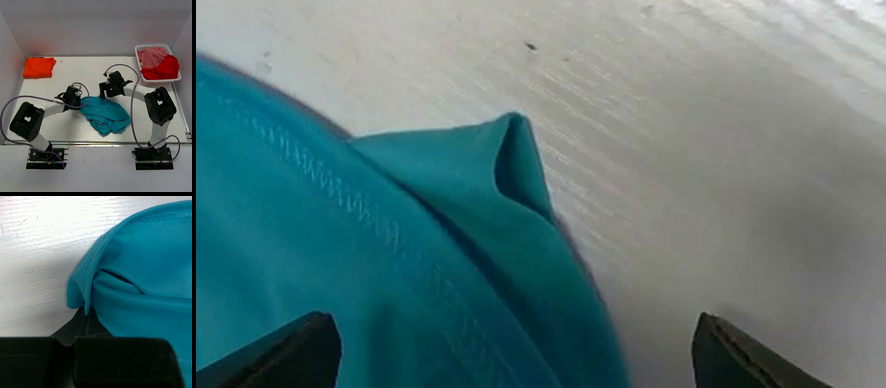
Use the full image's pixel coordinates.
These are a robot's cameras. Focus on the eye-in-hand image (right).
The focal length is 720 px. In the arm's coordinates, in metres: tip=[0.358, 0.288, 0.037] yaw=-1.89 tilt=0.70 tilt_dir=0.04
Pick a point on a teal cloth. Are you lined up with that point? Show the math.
Teal cloth: pixel (231, 225)
Spot straight below the gripper: (530, 317)
Gap right in the image ≈ -0.074 m
Gap up in the image ≈ 0.017 m
Image right, in the arm's axes = (cos(yaw), sin(yaw)) = (cos(-1.89), sin(-1.89)) = (-0.314, -0.949)
Image up, in the arm's axes = (-sin(yaw), cos(yaw)) = (0.949, -0.314)
Move = gap right × image right + gap up × image up = -0.074 × (-0.314, -0.949) + 0.017 × (0.949, -0.314) = (0.039, 0.065) m
New position = tip + move = (0.358, 0.288) + (0.039, 0.065) = (0.397, 0.353) m
Distance to move = √(0.039² + 0.065²) = 0.076 m
Lined up (within 0.02 m)? 0.076 ≥ 0.02, so no
